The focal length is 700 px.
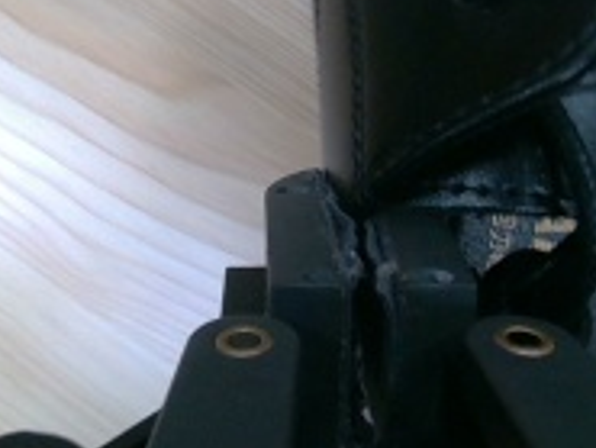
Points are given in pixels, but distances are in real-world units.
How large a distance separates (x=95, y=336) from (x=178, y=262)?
0.039 metres

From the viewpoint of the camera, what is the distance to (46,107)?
204mm

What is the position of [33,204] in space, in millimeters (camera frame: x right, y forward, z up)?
(-81, 214, 6)

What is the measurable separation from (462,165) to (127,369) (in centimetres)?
16.3

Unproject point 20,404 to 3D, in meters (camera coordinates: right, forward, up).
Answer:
(-0.093, 0.236, -0.060)

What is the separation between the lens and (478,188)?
0.296 feet

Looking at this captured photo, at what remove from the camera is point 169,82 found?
0.196 metres

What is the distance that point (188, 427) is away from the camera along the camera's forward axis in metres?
0.061

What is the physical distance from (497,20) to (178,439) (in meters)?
0.059

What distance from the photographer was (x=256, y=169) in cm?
19.8

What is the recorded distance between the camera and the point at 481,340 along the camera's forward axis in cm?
7.4

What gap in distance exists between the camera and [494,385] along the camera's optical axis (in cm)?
6.8

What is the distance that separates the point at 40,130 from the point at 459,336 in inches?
6.49

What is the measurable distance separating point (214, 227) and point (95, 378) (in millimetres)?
68

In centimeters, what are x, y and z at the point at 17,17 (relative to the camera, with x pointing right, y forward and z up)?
(-8.1, 19.8, 6.0)

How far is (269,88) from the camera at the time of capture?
0.191 m

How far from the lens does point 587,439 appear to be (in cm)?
6.0

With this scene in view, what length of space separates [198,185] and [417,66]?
122 millimetres
